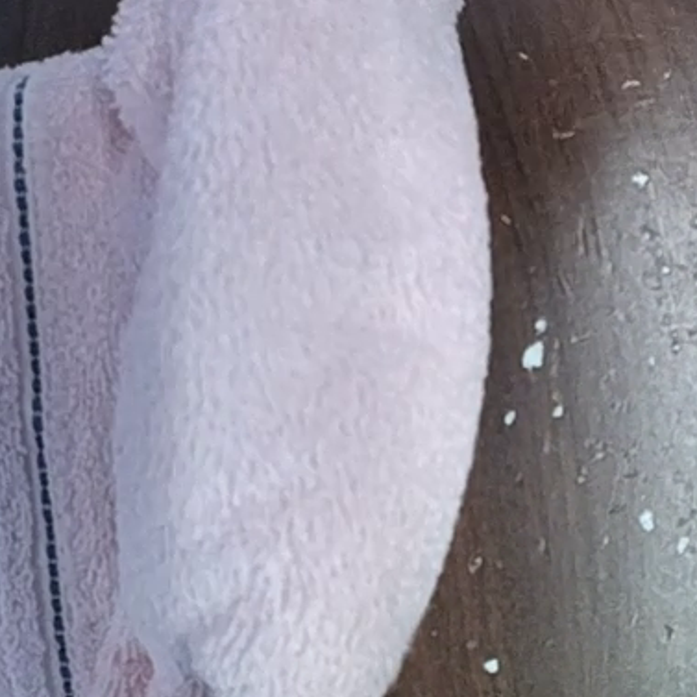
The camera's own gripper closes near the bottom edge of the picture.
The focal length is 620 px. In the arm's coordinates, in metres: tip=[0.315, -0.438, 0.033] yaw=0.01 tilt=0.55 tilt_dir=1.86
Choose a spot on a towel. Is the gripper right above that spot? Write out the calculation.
Towel: pixel (269, 339)
Spot straight below the gripper: (321, 645)
Error right in the picture ≈ 0.003 m
Error up in the picture ≈ 0.052 m
Picture right, in the arm's axes = (cos(yaw), sin(yaw)) = (cos(0.01), sin(0.01)) = (1.000, 0.010)
Picture up, in the arm's axes = (-sin(yaw), cos(yaw)) = (-0.010, 1.000)
Move = error right × picture right + error up × picture up = 0.003 × (1.000, 0.010) + 0.052 × (-0.010, 1.000) = (0.002, 0.052) m
Target = tip + move = (0.315, -0.438) + (0.002, 0.052) = (0.317, -0.386) m
Distance to move = √(0.002² + 0.052²) = 0.052 m
Lined up (within 0.02 m)? 0.052 ≥ 0.02, so no
